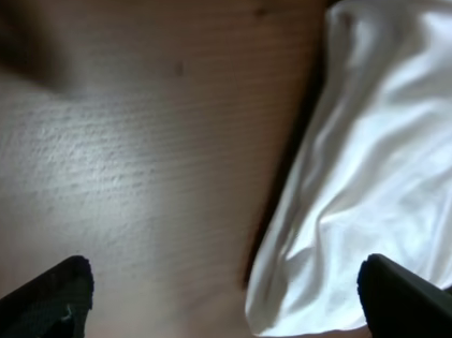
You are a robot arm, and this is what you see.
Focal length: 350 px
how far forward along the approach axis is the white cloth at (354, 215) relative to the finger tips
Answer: 6.9 cm.
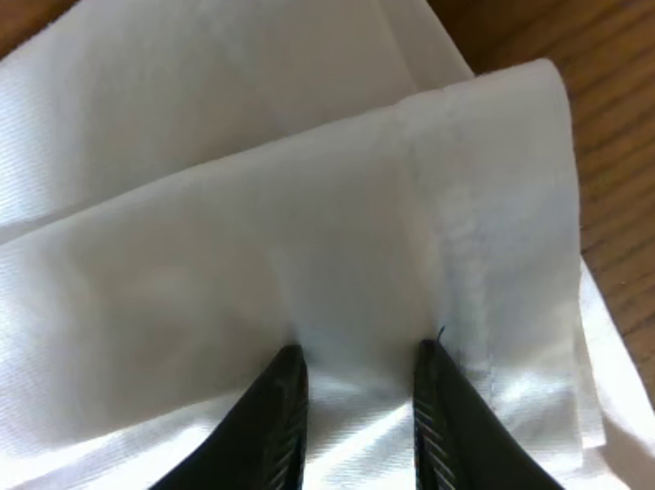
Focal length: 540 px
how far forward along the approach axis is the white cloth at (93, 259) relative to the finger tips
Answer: 0.6 cm.
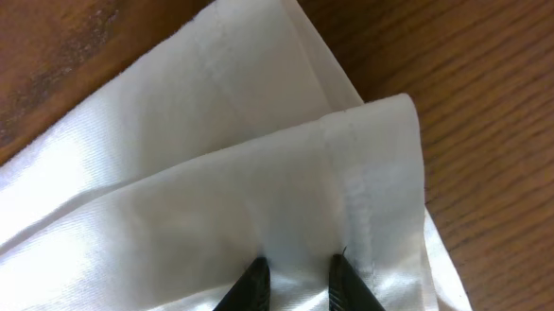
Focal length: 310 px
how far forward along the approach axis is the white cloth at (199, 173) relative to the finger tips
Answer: 0.7 cm.
